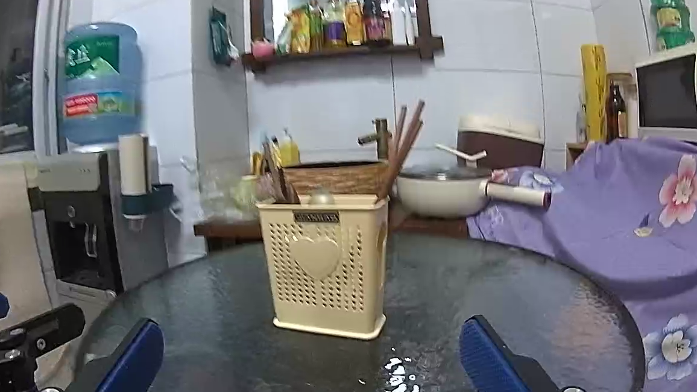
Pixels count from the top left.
If the white pan near (443, 193) stays put, which way does the holder near (325, 266) go to reach it, right or left? -> right
How does the holder near (325, 266) compare with the white pan near (443, 193) in distance from the camera? Answer closer or farther. -> closer
Hey, in this wrist-cam shot, is the white pan near (443, 193) down or up from the holder near (325, 266)? -> up
Would the holder near (325, 266) be narrow enough for fingers opened to 20 cm? True or false? -> true
